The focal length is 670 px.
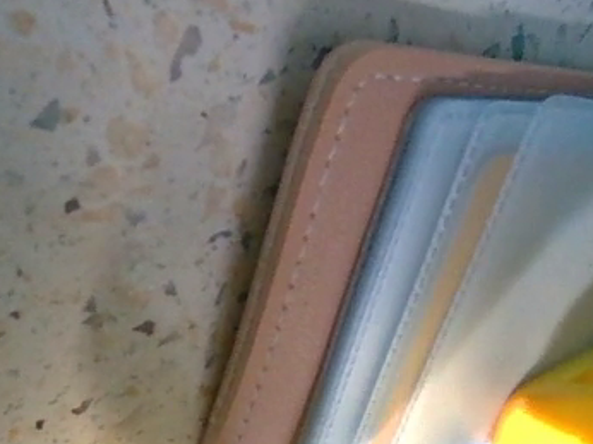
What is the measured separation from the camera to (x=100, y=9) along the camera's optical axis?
0.176 ft

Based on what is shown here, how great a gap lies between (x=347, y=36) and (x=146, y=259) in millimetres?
32

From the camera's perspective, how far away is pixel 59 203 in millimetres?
58

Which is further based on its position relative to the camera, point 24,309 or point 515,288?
point 515,288

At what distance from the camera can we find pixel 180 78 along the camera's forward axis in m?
0.062

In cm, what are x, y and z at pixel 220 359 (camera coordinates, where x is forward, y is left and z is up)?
(8.2, 1.0, -1.7)

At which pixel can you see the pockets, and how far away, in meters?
(557, 244), 0.108 meters

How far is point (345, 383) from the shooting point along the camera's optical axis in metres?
0.088

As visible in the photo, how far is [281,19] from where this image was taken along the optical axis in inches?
2.64

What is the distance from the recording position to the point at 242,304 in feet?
0.264

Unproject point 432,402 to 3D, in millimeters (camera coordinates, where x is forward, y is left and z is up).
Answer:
(106, -21, -28)

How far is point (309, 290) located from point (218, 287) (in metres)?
0.011

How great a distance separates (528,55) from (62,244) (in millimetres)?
72

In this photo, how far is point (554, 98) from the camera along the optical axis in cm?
8.9

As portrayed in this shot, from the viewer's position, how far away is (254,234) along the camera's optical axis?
0.077m

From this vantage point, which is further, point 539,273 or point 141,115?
point 539,273

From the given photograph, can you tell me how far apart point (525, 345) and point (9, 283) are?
0.292 feet
